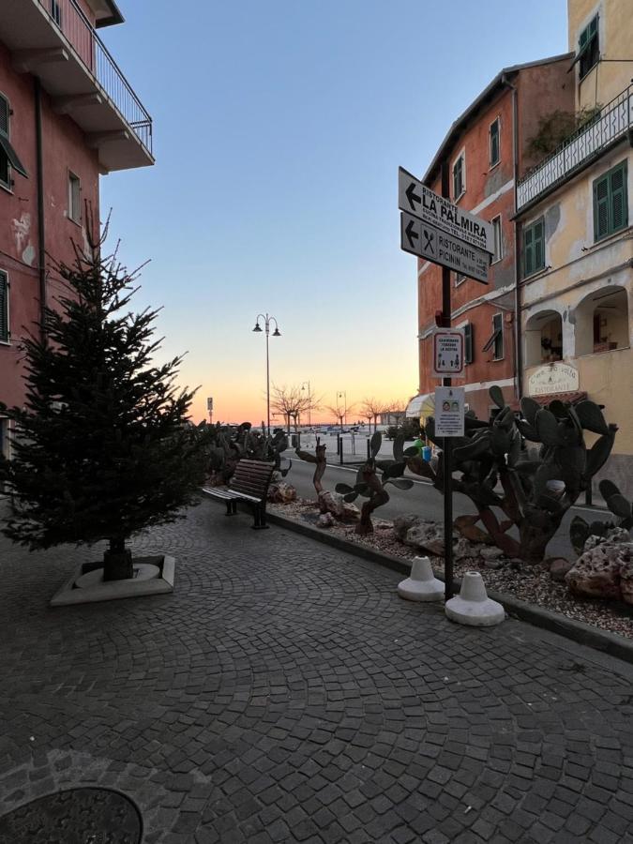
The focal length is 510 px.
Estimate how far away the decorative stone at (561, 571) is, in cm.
485.5
